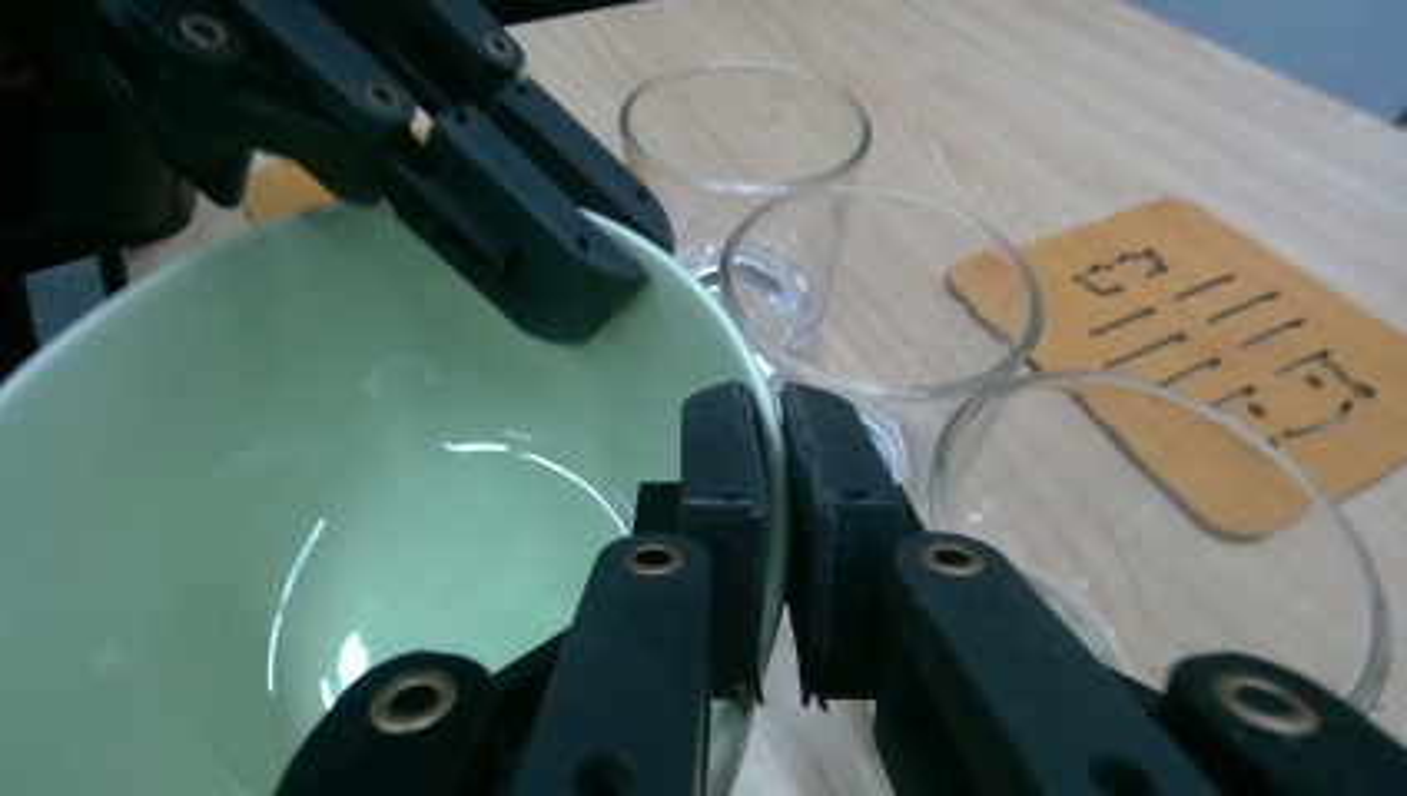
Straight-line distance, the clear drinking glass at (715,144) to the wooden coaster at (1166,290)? 19.3cm
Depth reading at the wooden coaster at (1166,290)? 28.9cm
